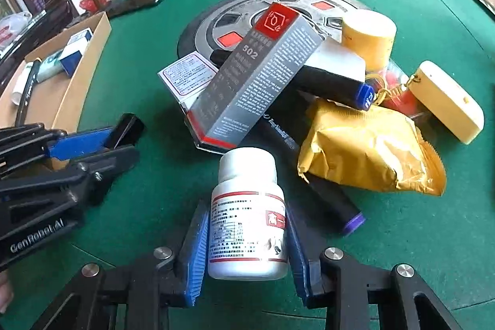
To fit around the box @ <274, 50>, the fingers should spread 1.3 inches.
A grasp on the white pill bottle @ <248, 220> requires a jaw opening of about 1.2 inches.
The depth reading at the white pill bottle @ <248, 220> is 3.7 inches.
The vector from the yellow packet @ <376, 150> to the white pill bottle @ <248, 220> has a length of 2.4 inches.
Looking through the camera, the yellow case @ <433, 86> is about 4.5 inches away.
